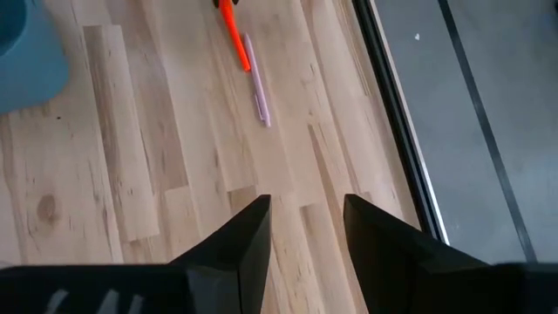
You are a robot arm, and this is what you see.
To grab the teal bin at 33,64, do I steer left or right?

Left

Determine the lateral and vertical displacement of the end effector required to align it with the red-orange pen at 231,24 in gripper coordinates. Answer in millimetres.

88 millimetres left, 92 millimetres up

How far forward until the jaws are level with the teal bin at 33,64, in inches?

7.4 inches

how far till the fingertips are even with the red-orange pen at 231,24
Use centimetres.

35.9 centimetres

